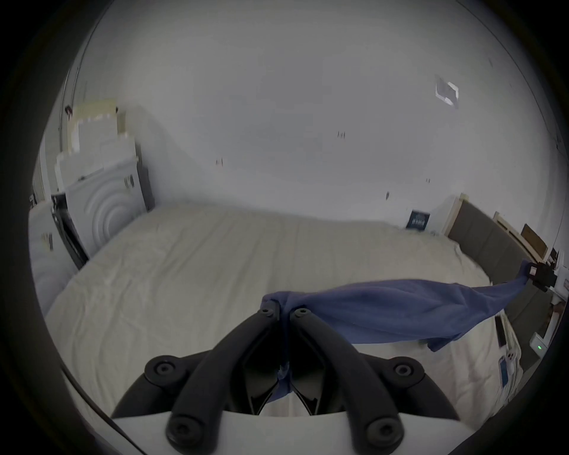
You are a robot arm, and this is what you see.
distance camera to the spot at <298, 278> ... 0.520 m
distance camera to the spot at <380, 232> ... 0.812 m
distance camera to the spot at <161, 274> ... 0.453 m
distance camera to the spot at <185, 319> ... 0.345 m
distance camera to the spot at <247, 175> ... 0.890 m
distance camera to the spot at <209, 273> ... 0.498 m
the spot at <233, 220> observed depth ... 0.812 m
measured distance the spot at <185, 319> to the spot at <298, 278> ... 0.357 m
